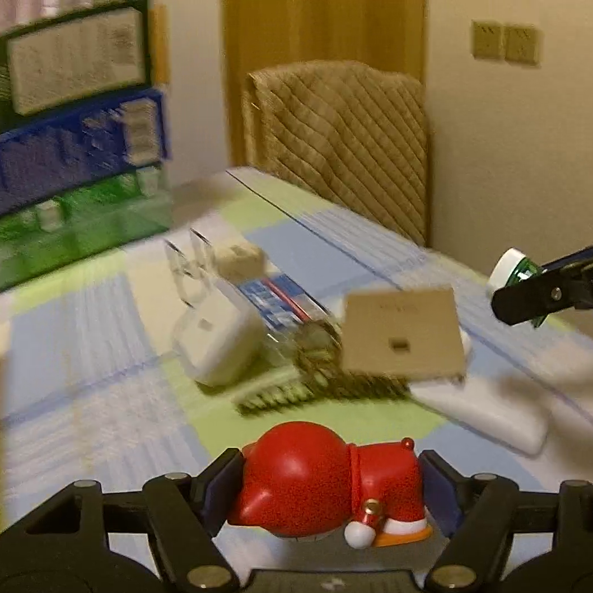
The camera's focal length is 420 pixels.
If you counted objects on each side of the photo's vertical midline, which side's count, right or left, would leave out the cardboard box at (116, 135)?
Answer:
right
Which side of centre would the cardboard box at (116, 135) appear on in a copy of this photo wrongly mirrored left-to-right twice, left or right?
Answer:
left
